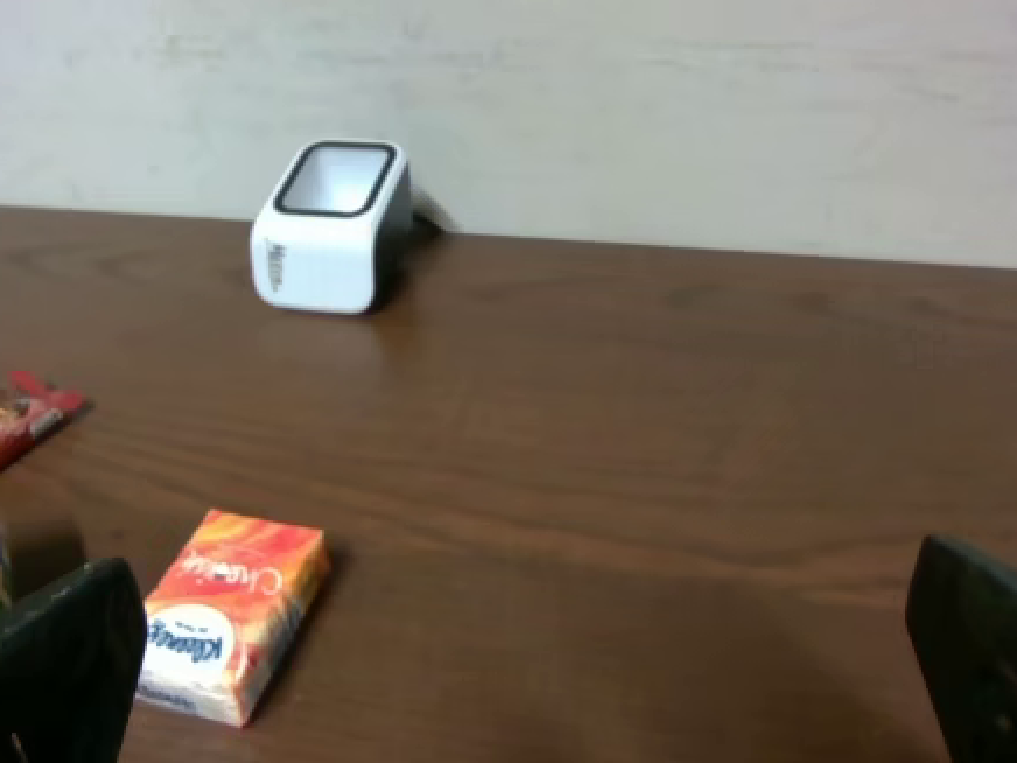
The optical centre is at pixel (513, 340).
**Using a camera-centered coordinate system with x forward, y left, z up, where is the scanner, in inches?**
(19.4, 4.6, 2.9)

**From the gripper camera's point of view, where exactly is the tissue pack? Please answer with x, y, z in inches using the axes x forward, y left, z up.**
(10.5, 3.9, -3.8)

